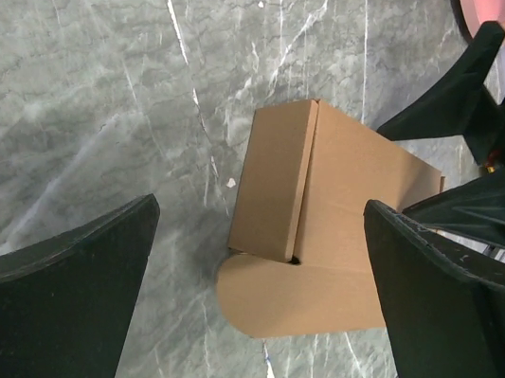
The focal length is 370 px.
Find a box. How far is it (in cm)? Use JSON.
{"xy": [297, 278], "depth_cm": 19.8}
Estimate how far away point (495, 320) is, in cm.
6.1
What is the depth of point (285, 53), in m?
0.265
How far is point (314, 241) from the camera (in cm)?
19.7
